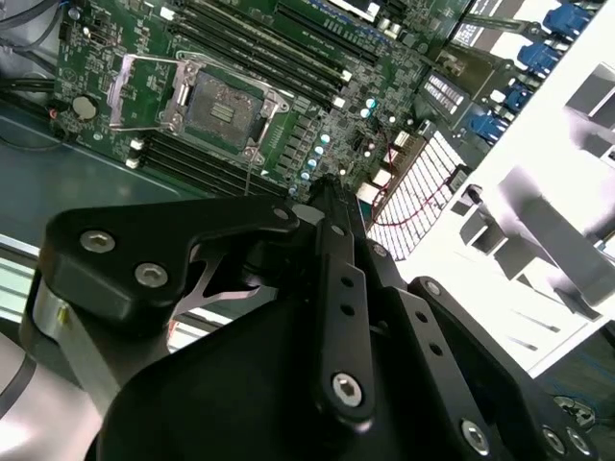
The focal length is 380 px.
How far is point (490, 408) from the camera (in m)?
0.092
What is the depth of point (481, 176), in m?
0.202
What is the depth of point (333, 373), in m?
0.067
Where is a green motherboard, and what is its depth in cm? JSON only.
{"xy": [227, 96], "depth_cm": 33.0}
